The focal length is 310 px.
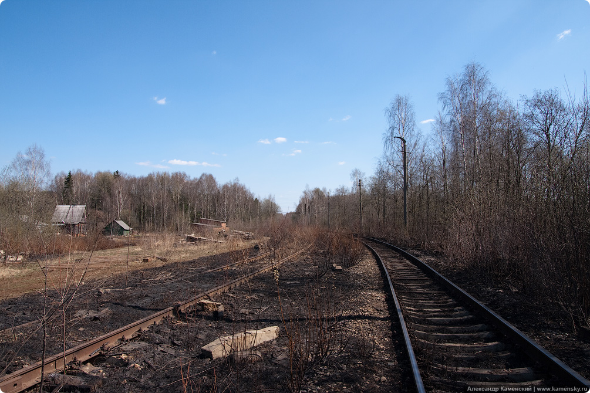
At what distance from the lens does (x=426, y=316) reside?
19.4ft

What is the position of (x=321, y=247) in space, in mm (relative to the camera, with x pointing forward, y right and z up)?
(18375, 1555, -2990)

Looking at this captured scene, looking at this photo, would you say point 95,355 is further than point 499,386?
Yes

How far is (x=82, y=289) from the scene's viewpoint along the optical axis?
26.9 feet

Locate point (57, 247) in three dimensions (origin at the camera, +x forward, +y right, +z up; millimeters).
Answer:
(19109, -14522, -3109)

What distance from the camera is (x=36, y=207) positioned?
23844 mm

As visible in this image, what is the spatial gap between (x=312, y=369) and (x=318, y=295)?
9.68 feet

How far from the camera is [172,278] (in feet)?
33.0

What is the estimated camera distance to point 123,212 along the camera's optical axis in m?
55.4

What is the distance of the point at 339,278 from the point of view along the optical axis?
995cm

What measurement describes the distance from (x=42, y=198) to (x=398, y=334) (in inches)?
1330

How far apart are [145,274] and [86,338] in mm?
6581

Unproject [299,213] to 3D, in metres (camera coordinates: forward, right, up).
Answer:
(63.50, 0.96, -3.40)

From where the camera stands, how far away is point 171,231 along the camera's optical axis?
86.7 ft

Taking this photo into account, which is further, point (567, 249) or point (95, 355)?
point (567, 249)

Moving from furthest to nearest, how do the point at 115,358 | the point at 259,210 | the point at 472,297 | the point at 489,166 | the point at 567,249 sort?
1. the point at 259,210
2. the point at 489,166
3. the point at 472,297
4. the point at 567,249
5. the point at 115,358

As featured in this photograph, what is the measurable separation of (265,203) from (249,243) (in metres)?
50.6

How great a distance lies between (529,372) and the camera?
350 cm

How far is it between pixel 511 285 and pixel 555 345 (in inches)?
149

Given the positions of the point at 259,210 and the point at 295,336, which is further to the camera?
the point at 259,210

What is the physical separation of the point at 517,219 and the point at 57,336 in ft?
29.9

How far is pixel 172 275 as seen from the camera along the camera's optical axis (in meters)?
10.8

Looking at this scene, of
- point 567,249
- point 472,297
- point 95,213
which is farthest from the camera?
point 95,213
